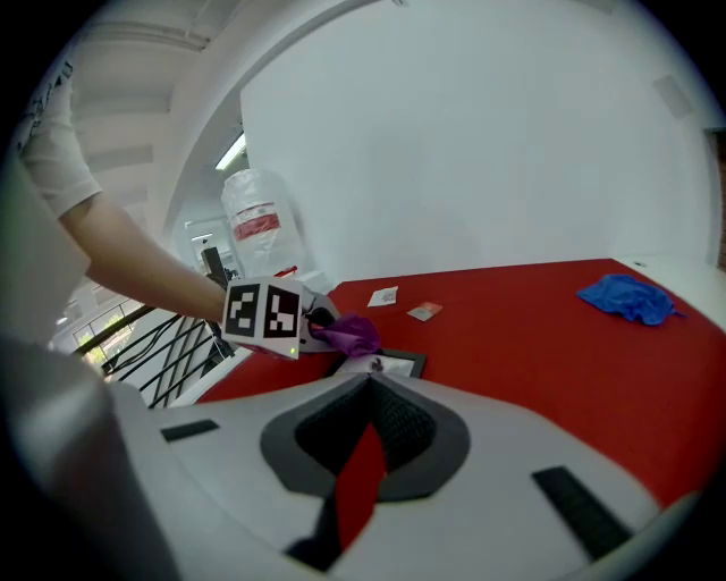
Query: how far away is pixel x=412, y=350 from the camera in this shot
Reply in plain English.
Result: Approximately 30.1 cm.
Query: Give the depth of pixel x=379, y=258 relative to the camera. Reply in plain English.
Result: Maybe 70.4 cm.
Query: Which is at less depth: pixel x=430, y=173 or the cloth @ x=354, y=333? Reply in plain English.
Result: The cloth @ x=354, y=333.
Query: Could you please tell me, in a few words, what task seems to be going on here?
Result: Handling items on a table with hand-held grippers
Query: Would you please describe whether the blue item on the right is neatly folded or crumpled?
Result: The blue item is crumpled.
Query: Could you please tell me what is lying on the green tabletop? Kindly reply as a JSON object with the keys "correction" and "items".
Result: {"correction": "The tabletop is red, not green.", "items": ["a crumpled blue item", "a purple item", "two small flat packets", "a dark-edged tray-like object"]}
